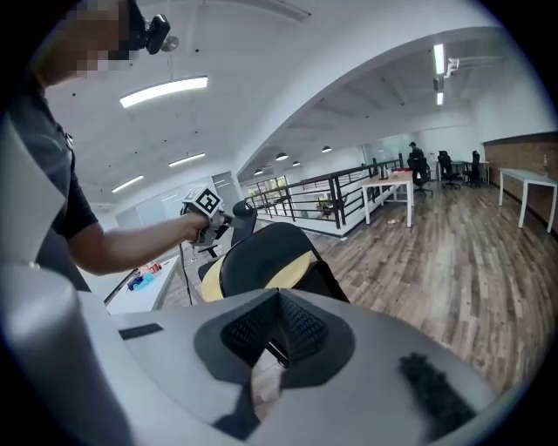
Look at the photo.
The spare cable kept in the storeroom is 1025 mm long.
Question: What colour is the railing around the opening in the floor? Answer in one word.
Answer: Black

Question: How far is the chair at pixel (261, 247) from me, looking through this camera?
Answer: 0.49 m

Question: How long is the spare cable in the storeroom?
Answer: 1025 mm

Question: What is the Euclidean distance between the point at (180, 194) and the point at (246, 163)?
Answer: 2.85 m

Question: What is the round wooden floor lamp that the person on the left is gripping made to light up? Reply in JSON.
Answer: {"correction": "The person on the left is not gripping a round wooden floor lamp; they are holding a handheld device with a black-and-white square marker on it."}

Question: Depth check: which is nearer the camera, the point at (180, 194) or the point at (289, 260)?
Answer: the point at (289, 260)

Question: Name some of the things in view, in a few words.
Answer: Person, handheld device, chairs, tables, railing, ceiling lights

